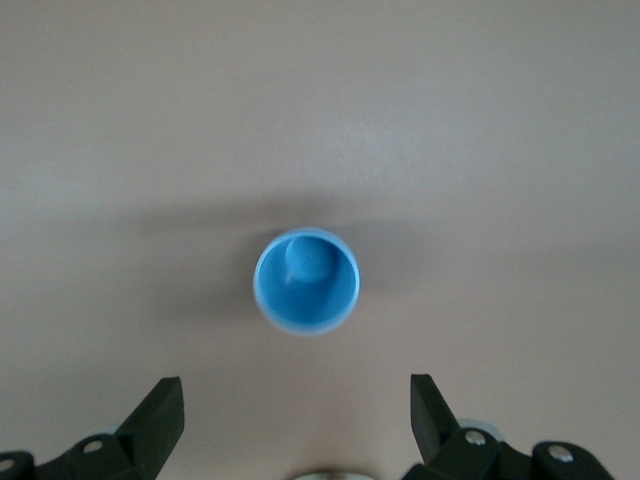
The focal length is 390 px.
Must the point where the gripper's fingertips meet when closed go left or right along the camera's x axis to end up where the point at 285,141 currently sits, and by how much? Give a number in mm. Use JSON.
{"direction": "left", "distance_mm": 26}

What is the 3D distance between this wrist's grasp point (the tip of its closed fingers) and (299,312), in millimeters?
180

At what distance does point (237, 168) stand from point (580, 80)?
1.140 ft

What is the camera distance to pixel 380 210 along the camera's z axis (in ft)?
1.299

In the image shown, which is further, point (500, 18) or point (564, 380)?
point (564, 380)

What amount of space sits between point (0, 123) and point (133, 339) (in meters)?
0.254

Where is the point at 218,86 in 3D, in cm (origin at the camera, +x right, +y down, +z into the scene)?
(-10.1, -15.1, 37.5)

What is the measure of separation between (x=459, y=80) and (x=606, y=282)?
0.264 metres

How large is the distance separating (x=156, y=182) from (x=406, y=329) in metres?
0.303

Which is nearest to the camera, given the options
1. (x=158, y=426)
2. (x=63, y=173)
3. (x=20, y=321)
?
(x=158, y=426)

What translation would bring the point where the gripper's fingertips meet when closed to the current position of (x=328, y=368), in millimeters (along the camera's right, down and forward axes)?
(17, 80, 262)

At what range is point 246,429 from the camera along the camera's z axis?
0.438 metres

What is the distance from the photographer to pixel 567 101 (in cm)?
37.7

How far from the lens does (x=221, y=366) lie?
16.73 inches

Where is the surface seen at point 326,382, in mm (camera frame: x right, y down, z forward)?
(4, 156, 428)

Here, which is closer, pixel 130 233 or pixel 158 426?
pixel 158 426

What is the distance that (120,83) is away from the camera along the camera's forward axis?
0.375 m

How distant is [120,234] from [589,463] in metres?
0.416

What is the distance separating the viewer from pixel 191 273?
1.336 ft

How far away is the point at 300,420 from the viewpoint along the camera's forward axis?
1.431 ft

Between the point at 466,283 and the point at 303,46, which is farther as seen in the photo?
the point at 466,283

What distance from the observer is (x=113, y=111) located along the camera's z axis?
37.9cm

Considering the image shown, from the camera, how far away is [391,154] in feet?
1.267

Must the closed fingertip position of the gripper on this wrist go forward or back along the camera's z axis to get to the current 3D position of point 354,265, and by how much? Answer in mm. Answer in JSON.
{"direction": "forward", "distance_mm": 153}

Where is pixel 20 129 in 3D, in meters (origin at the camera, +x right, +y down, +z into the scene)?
(-0.301, -0.112, 0.382)

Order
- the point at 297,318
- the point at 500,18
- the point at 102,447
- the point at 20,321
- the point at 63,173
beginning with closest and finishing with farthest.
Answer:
the point at 102,447, the point at 297,318, the point at 500,18, the point at 63,173, the point at 20,321

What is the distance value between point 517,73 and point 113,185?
1.366ft
